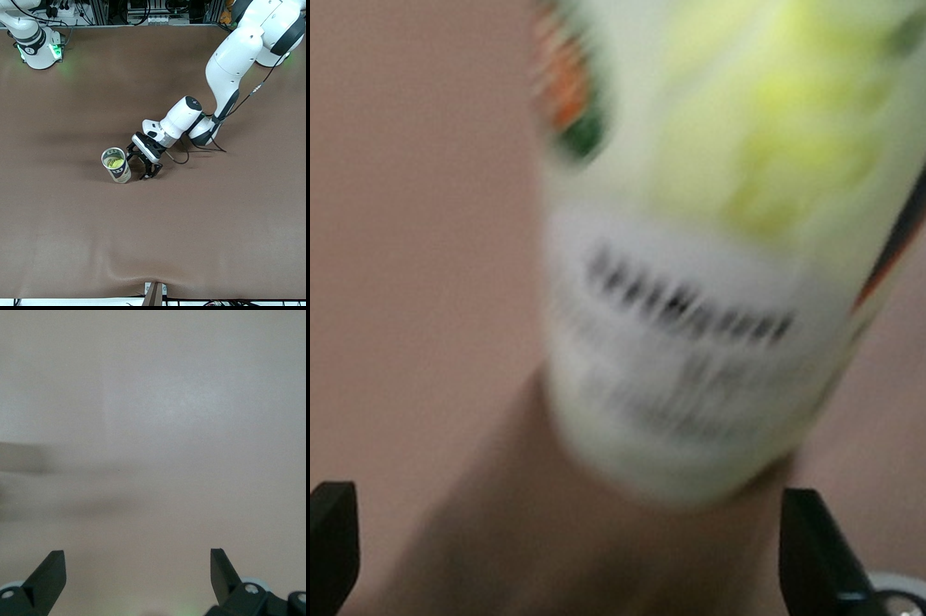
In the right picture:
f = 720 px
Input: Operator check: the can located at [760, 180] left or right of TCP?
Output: right
